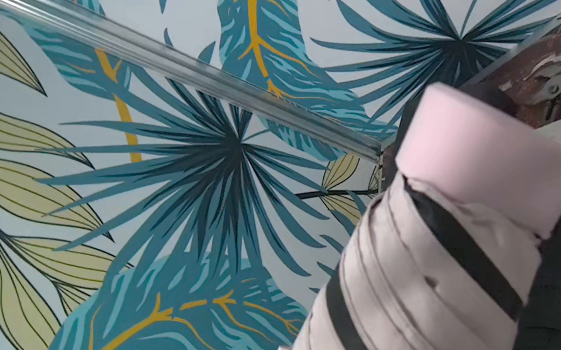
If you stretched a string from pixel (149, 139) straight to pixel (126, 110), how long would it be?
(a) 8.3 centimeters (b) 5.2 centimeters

b

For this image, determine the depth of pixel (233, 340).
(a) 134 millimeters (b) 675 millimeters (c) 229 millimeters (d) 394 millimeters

b

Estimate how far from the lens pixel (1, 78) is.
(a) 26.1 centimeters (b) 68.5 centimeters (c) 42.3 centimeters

b

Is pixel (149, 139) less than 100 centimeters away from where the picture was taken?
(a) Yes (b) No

a

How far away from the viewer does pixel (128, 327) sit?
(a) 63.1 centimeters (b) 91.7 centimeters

a

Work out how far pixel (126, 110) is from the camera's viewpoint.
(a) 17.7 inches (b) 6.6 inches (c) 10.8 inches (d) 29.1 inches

d

